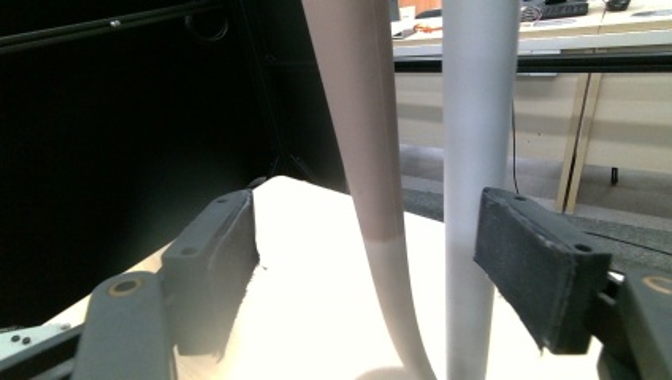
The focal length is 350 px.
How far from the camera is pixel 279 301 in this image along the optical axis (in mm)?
462

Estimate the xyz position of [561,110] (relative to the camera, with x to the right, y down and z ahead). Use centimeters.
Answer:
(86.7, -30.5, 131.0)

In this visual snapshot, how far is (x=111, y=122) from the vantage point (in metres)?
1.24

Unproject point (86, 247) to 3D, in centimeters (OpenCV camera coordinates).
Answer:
(-90.5, 21.2, 124.3)

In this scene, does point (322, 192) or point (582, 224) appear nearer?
point (322, 192)

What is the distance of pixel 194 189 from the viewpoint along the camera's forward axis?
1558 millimetres

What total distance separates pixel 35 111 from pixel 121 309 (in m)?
1.37

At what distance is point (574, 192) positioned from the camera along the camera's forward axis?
4.719 ft

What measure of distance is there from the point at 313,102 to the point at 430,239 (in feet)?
3.81

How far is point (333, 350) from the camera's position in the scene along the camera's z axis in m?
0.39

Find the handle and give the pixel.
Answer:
[360,143]

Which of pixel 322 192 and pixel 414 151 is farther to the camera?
pixel 414 151

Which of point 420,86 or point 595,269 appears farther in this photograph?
point 420,86

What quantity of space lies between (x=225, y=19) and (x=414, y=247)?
4.831 feet

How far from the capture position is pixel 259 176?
1.85m

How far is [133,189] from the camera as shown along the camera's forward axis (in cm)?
134.7

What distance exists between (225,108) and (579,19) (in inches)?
55.91

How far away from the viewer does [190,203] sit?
61.41 inches
